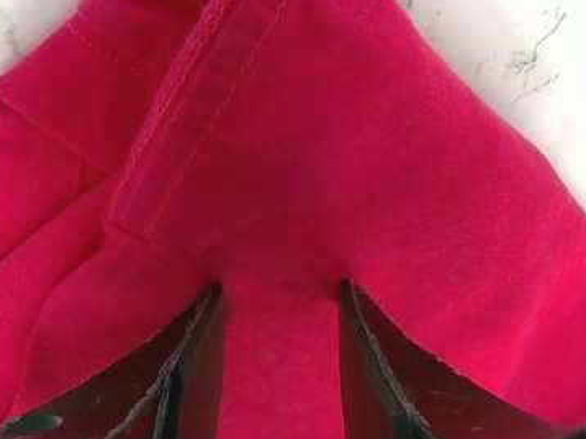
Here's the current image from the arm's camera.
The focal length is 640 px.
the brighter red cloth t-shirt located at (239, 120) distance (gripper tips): 4.3 centimetres.
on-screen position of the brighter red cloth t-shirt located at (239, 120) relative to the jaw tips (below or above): Above.
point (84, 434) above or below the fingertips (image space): Below.
